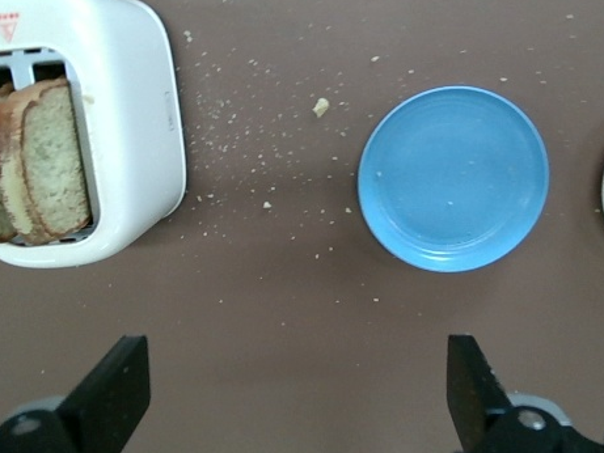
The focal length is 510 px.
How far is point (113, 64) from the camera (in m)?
0.38
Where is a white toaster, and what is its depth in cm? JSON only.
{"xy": [22, 32], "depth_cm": 36.5}
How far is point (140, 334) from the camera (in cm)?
59.7
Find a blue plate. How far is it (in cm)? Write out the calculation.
Location: (453, 168)
Opposite edges: (358, 179), (548, 179)
Size in the image = 548 − 358 = 190 px
Actual size ≈ 19.8 cm
Depth = focal length × actual size / size in the image = 510 × 19.8 / 190 = 53.1 cm
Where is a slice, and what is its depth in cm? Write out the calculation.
Location: (37, 165)
Opposite edges: (25, 88), (51, 242)
Size in the image = √((51 − 25)² + (242 − 88)²) = 156 px
Actual size ≈ 10.3 cm
Depth = focal length × actual size / size in the image = 510 × 10.3 / 156 = 33.7 cm
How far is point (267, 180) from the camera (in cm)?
55.1
